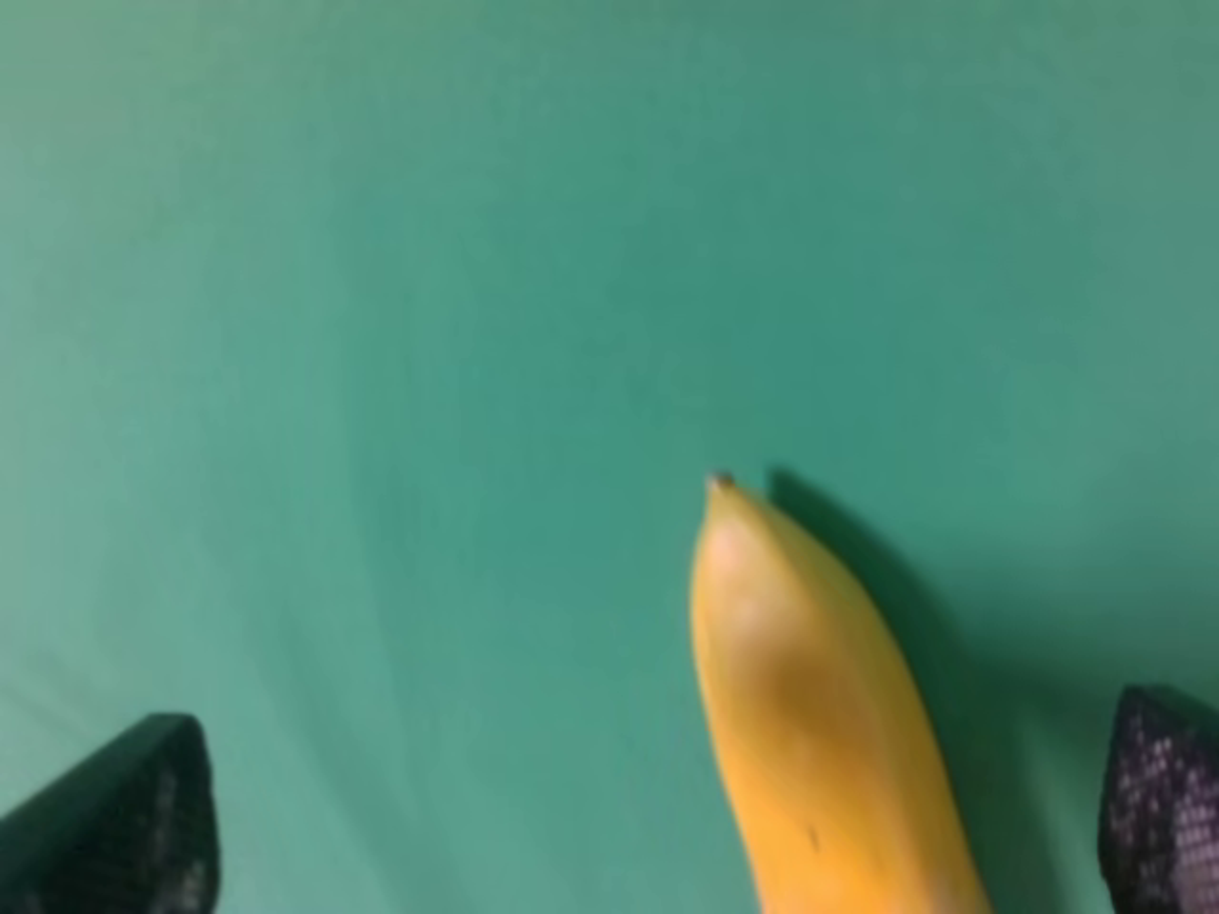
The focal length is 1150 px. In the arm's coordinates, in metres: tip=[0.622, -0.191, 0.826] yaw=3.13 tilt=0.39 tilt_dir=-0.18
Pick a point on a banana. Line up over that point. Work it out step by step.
Banana: pixel (827, 753)
Going straight down, the gripper lands at: (774, 564)
Error right in the image ≈ 0.011 m
Error up in the image ≈ -0.024 m
Image right, in the arm's axes = (cos(yaw), sin(yaw)) = (cos(3.13), sin(3.13)) = (-1.000, 0.012)
Image up, in the arm's axes = (-sin(yaw), cos(yaw)) = (-0.012, -1.000)
Move = error right · image right + error up · image up = 0.011 · (-1.000, 0.012) + (-0.024) · (-0.012, -1.000) = (-0.011, 0.024) m
New position = tip + move = (0.622, -0.191) + (-0.011, 0.024) = (0.611, -0.167) m
Distance to move = √((-0.011)² + 0.024²) = 0.026 m
Lined up before moving (within 0.02 m)? 0.026 ≥ 0.02, so no
